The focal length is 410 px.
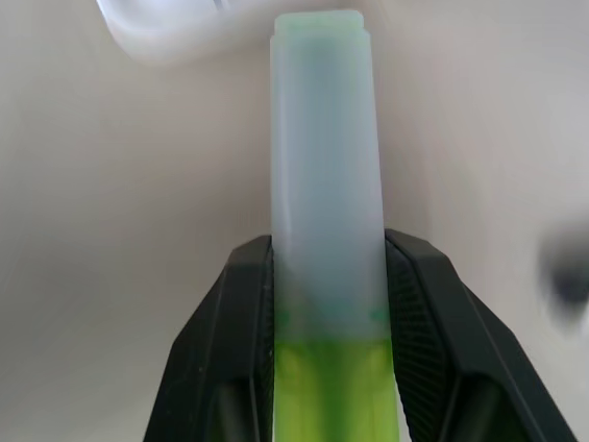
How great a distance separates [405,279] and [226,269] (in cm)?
3.1

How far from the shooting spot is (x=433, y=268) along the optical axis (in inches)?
2.80

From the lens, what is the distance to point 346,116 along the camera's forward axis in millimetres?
90

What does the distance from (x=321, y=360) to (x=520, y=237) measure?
0.072 m

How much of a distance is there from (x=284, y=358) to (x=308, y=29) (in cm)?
7.2

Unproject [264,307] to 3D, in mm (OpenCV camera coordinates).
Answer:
(-5, 14, 67)

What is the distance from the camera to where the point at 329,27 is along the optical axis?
0.094 meters

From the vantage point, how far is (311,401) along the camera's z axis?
0.078m

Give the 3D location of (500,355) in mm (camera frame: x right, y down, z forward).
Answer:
(30, 20, 60)

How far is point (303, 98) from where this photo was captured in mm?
90

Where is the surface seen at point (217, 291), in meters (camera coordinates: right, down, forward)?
(-0.013, 0.012, 0.069)

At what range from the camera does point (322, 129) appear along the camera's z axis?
89mm

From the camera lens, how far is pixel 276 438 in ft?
0.257

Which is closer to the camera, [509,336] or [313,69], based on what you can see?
[509,336]

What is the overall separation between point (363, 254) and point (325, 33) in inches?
2.03

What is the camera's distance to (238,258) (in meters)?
0.078

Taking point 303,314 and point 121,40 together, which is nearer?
point 303,314

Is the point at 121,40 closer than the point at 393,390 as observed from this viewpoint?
No

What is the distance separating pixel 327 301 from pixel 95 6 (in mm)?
107

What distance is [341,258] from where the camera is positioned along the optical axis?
0.272 ft

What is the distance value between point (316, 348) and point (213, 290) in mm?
24
